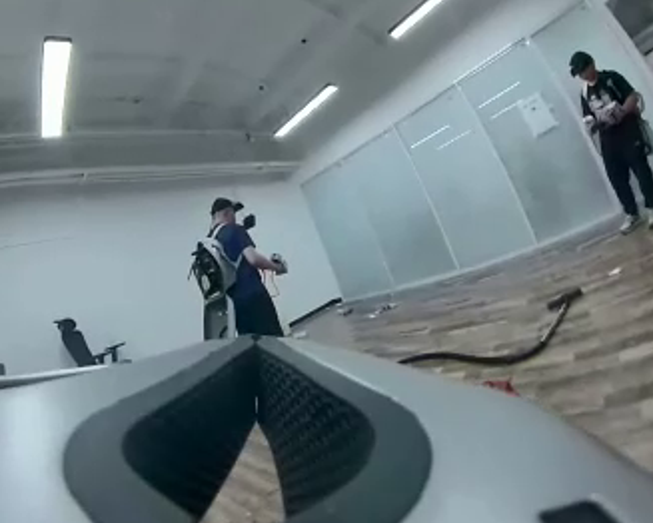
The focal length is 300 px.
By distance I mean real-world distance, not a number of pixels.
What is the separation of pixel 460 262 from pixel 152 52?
16.749 ft

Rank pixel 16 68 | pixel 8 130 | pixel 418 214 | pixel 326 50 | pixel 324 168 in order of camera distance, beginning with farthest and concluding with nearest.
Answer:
pixel 324 168 → pixel 418 214 → pixel 326 50 → pixel 8 130 → pixel 16 68

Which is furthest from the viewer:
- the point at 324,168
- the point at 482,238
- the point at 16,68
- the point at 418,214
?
the point at 324,168

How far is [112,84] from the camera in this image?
2727 millimetres

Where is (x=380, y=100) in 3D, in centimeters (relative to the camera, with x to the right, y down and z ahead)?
(97.1, -255.4, 452.1)

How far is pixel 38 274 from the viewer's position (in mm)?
2618

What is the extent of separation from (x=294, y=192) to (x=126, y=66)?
3.881m

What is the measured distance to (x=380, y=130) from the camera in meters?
4.681

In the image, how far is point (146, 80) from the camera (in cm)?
298.7

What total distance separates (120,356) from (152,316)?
2.165 feet

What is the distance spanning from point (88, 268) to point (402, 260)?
468.2 cm

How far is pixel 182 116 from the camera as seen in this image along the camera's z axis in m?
4.097

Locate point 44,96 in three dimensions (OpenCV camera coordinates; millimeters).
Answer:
(-2225, -1256, 1498)

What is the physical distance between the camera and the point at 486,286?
3.528m

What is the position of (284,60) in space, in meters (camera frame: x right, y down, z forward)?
(-0.526, -3.016, 3.892)

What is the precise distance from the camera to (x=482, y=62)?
11.395 feet

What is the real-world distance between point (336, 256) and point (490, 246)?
272.8 cm

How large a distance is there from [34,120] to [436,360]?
5.022 metres

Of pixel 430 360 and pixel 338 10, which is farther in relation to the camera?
pixel 338 10

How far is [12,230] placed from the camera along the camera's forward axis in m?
2.420

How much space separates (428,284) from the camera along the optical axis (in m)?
4.937

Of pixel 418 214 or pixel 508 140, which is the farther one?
pixel 418 214
